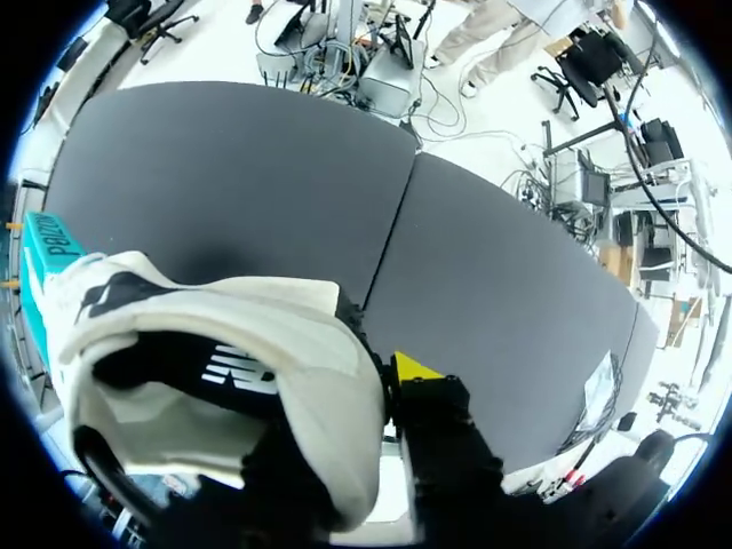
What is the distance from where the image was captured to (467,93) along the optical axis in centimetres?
120.1

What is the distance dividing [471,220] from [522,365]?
321 mm

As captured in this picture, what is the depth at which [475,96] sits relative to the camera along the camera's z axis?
1.22m

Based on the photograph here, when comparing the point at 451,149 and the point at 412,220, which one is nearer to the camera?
the point at 412,220

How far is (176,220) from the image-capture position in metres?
0.28

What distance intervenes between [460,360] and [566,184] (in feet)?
4.93

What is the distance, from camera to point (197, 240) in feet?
0.96

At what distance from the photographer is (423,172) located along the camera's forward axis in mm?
351

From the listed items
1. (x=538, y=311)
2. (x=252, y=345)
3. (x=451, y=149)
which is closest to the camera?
(x=252, y=345)

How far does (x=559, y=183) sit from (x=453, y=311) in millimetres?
1523

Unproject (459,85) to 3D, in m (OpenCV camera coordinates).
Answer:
(0.600, -1.249, 1.200)

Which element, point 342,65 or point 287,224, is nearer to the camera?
point 287,224

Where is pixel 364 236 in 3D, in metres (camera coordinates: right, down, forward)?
(-0.009, -0.047, 0.338)

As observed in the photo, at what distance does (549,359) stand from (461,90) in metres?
1.62

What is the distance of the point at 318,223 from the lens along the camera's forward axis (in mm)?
326

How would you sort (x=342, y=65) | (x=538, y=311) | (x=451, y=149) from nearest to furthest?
(x=538, y=311) < (x=342, y=65) < (x=451, y=149)

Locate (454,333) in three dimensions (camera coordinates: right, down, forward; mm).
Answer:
(137, 105, 368)

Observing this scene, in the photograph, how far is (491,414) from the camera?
396mm

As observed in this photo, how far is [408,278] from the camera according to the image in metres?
0.35

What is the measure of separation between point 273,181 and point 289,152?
50 mm

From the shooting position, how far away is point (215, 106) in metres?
0.29

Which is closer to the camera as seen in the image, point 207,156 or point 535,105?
point 207,156

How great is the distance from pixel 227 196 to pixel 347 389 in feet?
1.12
